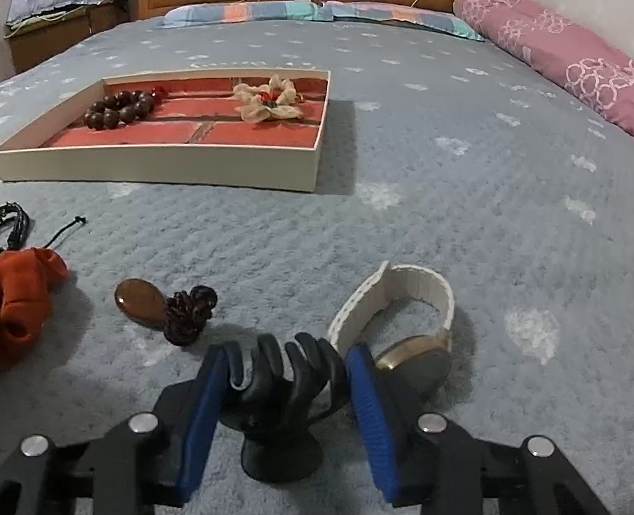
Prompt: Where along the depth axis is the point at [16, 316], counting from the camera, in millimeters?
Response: 138 mm

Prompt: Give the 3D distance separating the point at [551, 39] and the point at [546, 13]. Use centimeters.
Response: 29.8 cm

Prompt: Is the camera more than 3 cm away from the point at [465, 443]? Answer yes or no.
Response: Yes

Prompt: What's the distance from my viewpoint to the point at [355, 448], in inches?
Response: 5.4 in

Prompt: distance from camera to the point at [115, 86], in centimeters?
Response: 44.4 cm

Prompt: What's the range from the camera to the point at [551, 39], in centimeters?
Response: 82.1 cm

